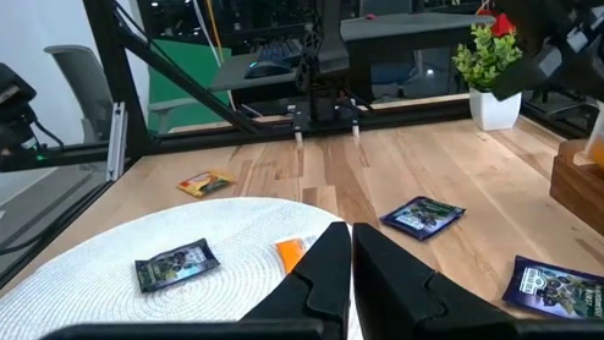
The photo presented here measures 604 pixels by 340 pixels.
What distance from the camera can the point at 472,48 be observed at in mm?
656

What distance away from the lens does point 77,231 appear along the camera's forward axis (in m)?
0.517

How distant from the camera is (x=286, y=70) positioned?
1045 mm

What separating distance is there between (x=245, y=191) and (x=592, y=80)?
0.422m

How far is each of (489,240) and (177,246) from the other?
1.084ft

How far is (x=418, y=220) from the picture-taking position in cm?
42.5

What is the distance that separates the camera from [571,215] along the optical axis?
0.399 meters

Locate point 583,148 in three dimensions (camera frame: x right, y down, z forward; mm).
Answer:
(305, -23, 412)

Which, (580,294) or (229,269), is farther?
(229,269)

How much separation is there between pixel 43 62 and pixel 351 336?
2.979 m

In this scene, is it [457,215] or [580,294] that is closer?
[580,294]

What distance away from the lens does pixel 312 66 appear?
2.251 ft

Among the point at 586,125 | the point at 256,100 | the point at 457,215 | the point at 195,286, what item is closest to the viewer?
the point at 195,286

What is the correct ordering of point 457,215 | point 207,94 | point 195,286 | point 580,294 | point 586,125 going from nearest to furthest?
point 580,294
point 195,286
point 457,215
point 586,125
point 207,94

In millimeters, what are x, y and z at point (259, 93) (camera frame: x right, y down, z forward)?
(-107, -197, 1028)

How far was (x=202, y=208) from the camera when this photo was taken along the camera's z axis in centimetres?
52.9

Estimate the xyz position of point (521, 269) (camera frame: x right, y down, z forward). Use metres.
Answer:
(0.187, 0.085, 0.329)

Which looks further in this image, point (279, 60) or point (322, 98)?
point (279, 60)

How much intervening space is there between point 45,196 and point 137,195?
18.0 cm

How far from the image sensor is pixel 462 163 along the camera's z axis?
1.828 feet

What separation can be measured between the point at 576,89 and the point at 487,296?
0.710 ft

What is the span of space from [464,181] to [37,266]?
0.516 m

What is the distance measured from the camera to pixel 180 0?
354.0cm
